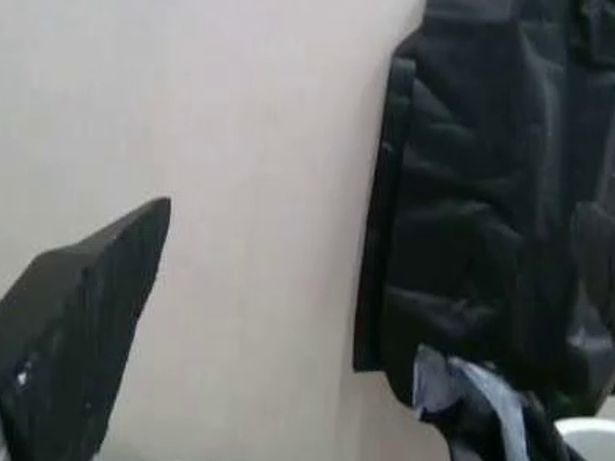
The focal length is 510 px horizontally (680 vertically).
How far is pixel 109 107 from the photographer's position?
1.545 feet

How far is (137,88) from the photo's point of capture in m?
0.467

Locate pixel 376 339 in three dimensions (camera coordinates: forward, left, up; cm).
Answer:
(51.1, -7.1, -8.2)

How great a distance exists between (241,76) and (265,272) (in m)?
0.154

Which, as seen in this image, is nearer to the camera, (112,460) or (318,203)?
(318,203)

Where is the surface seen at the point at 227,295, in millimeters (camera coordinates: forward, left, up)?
(537, 82, -50)

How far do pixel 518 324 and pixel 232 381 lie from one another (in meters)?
0.304

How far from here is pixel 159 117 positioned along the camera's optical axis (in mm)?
476

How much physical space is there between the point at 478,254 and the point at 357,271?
131 mm

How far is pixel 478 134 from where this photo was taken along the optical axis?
444mm

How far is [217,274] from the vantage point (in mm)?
530

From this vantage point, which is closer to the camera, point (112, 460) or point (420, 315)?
point (420, 315)

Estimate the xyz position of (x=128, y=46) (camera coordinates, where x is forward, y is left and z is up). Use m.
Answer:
(0.455, 0.157, 0.122)

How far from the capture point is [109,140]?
0.480 metres

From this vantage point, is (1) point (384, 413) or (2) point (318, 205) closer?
(2) point (318, 205)

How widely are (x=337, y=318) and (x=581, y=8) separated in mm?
323

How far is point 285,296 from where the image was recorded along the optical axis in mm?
542

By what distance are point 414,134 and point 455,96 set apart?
0.142 feet

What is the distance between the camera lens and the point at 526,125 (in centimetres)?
43.6

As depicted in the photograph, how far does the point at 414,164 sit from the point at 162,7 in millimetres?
246

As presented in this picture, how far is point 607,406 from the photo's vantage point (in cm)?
61.7
